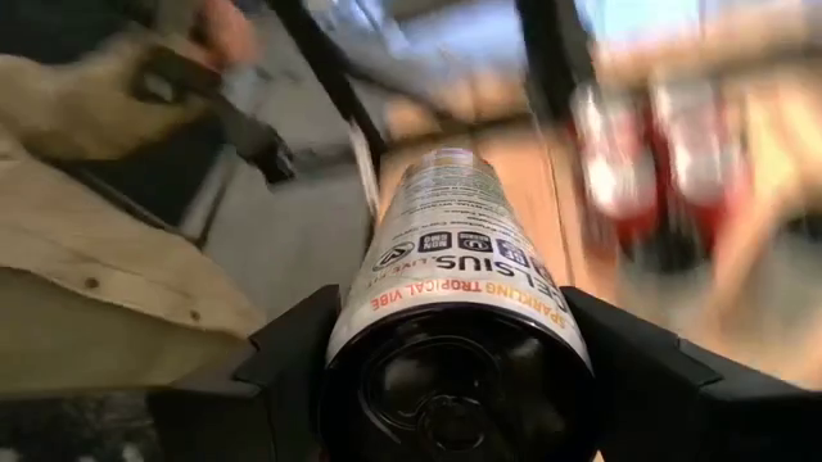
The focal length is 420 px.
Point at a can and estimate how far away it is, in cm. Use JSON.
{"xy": [457, 380], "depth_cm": 7.6}
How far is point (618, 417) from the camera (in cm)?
7.8
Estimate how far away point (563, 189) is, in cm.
68.3
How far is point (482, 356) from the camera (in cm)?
7.5
